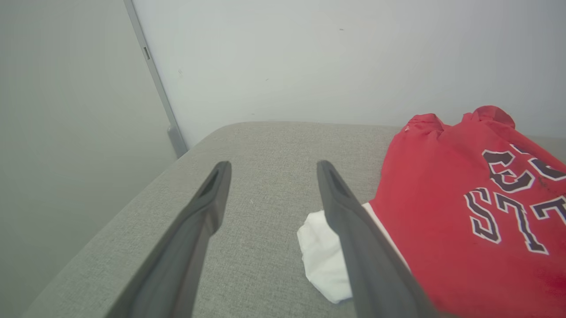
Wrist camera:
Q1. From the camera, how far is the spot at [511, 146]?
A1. 26.1 centimeters

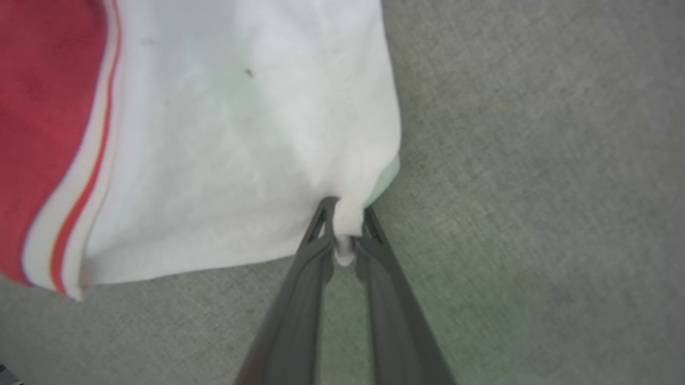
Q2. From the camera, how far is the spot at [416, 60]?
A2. 8.3 centimeters

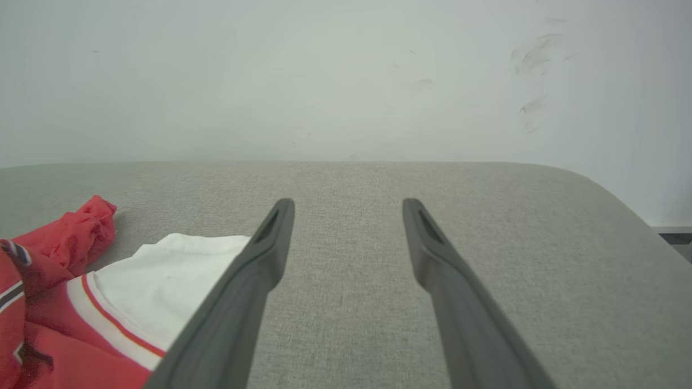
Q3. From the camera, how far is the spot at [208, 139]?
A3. 61.3 centimeters

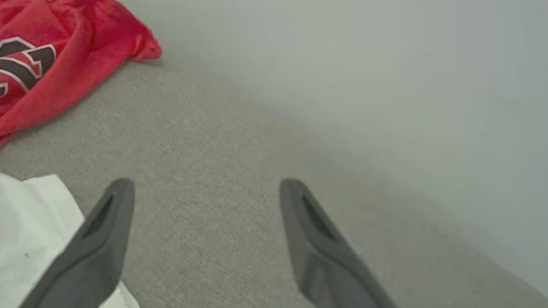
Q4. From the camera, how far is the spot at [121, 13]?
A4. 35.3 centimeters

